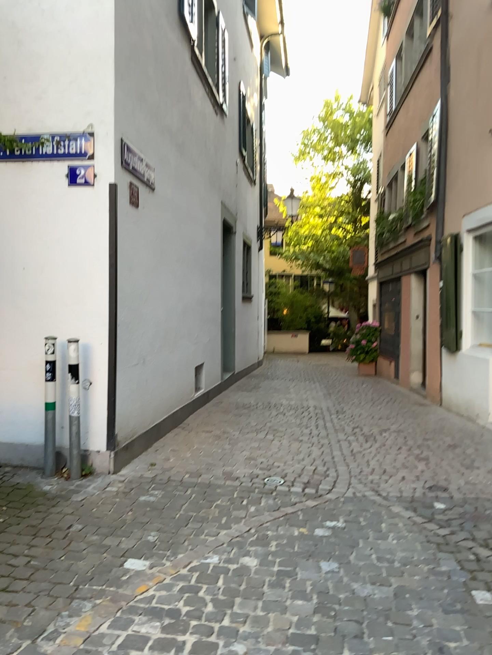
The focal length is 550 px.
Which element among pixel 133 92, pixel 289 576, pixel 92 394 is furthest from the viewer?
pixel 133 92

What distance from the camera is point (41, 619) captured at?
222 cm

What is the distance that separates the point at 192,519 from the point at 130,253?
2.23 metres

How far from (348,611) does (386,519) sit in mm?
1146

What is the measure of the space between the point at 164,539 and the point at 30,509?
36.9 inches

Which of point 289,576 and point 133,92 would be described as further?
point 133,92

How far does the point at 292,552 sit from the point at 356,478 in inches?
57.9

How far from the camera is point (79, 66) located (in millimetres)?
4102

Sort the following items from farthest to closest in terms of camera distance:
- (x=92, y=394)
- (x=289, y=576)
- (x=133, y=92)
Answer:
(x=133, y=92) > (x=92, y=394) > (x=289, y=576)

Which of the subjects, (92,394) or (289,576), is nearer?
(289,576)

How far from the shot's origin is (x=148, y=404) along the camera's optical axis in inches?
195

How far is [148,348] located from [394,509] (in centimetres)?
250

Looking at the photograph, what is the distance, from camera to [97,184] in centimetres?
408

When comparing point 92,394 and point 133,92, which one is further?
point 133,92

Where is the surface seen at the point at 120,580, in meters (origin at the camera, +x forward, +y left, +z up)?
(2.54, 0.58, -1.21)

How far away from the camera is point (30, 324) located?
4.17m

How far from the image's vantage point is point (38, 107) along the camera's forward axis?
4.15 metres

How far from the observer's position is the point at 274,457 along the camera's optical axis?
15.5 ft

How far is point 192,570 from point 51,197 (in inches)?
114

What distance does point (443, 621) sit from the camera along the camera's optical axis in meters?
2.25

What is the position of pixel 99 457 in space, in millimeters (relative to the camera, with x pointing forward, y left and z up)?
(4055, 1076, -1024)

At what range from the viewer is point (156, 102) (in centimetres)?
496

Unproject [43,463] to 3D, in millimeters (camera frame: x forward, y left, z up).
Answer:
(4102, 1512, -1074)
